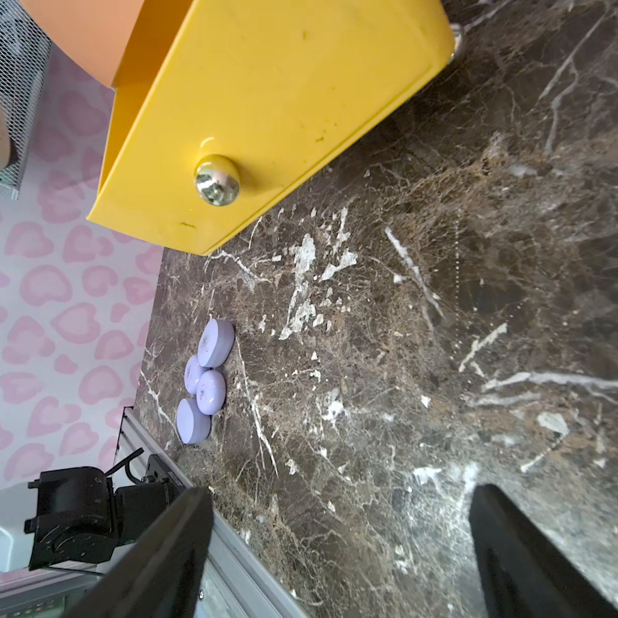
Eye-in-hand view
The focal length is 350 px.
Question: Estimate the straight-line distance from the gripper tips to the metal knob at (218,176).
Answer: 141 mm.

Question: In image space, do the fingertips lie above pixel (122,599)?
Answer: Yes.

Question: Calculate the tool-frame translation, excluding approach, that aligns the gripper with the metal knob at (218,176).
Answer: 57 mm to the left / 67 mm up.

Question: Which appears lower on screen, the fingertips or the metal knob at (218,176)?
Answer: The fingertips.

